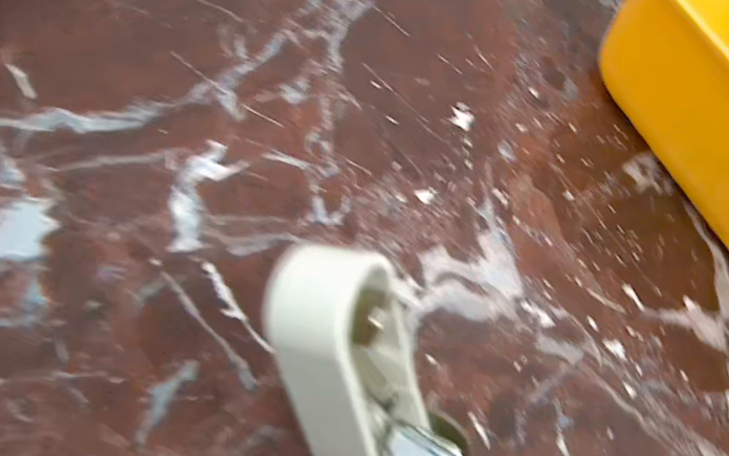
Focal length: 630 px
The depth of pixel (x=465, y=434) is 18.2 cm.
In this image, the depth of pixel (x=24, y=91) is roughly 21.6 cm.
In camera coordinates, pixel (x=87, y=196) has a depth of 20.0 cm.
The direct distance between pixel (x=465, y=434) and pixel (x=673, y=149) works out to 17.7 cm.
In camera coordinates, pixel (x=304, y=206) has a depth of 21.8 cm.
